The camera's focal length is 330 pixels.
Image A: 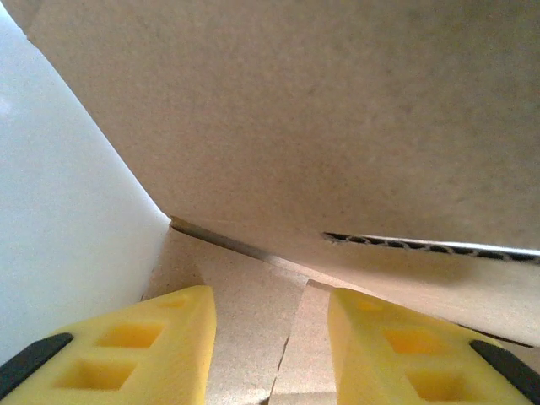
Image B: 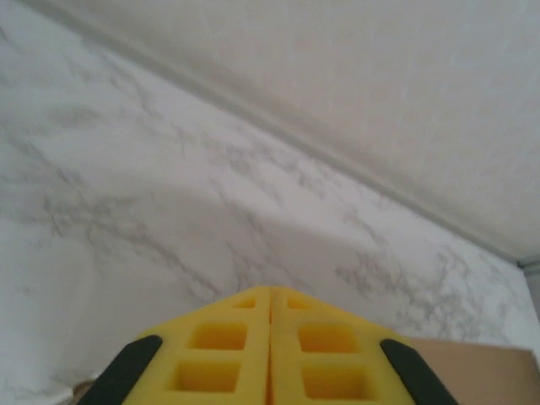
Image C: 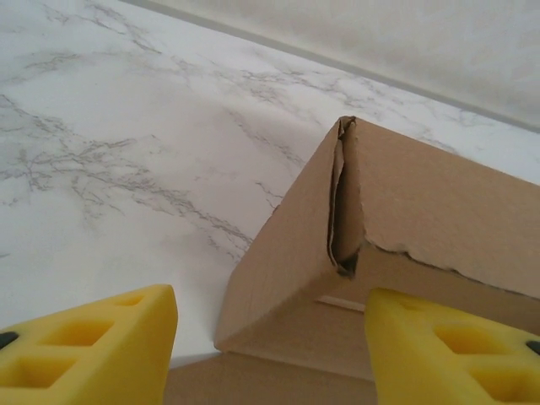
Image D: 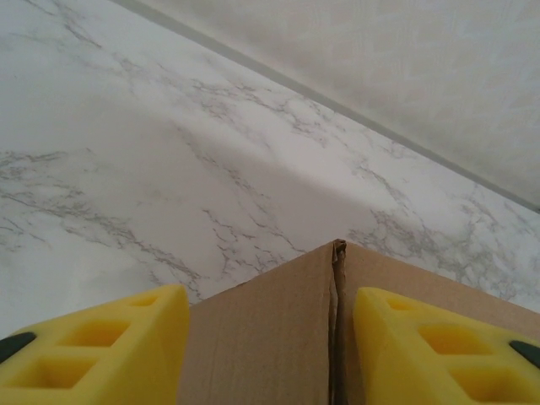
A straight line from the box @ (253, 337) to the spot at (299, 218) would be 0.201m long.
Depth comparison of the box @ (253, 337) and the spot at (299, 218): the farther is the spot at (299, 218).
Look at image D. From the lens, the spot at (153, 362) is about 0.071m away.
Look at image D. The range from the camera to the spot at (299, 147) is 0.355m.
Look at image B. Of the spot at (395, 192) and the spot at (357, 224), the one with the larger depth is the spot at (395, 192).
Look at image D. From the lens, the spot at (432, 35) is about 0.360m away.
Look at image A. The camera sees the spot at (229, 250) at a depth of 0.102m.
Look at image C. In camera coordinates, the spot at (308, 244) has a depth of 0.101m.
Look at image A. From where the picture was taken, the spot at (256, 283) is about 0.107m away.
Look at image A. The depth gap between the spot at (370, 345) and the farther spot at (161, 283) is 0.030m.
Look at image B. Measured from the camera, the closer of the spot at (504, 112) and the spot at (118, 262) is the spot at (118, 262).
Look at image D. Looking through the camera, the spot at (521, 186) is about 0.635m away.
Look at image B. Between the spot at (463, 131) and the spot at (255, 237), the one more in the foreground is the spot at (255, 237).
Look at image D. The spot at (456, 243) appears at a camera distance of 0.441m.
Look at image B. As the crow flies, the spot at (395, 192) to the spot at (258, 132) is 0.284m.
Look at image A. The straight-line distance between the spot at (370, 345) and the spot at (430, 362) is 0.010m.
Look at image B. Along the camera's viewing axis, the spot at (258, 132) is 0.463m out.
